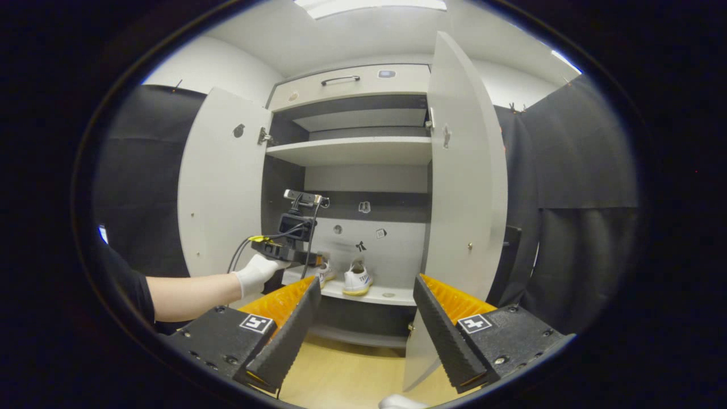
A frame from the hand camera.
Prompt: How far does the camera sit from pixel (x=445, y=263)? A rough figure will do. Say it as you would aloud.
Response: Two hundred thirty-eight millimetres

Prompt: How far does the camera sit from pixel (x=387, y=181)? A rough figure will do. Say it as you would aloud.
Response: Six hundred eighty-two millimetres

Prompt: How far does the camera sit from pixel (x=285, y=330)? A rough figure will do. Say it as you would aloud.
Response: Sixty-six millimetres

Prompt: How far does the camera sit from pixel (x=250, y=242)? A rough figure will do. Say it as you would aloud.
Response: Four hundred thirty-seven millimetres

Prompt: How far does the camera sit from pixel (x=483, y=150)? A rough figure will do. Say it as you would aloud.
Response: One hundred twenty-eight millimetres

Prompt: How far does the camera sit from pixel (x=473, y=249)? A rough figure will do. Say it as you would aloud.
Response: One hundred forty-seven millimetres

